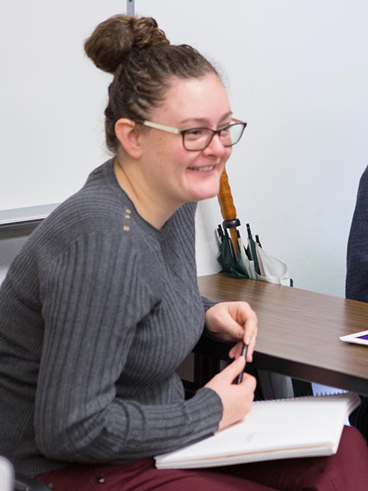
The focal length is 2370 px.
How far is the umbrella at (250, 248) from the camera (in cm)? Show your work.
Edge pixels: (221, 175), (292, 286)
Real size ≈ 27.6 cm
Apparent size = √((292 − 221)² + (286 − 175)²) = 132 px
Distance from the camera = focal length × real size ÷ apparent size = 2370 × 27.6 ÷ 132 = 495.5 cm
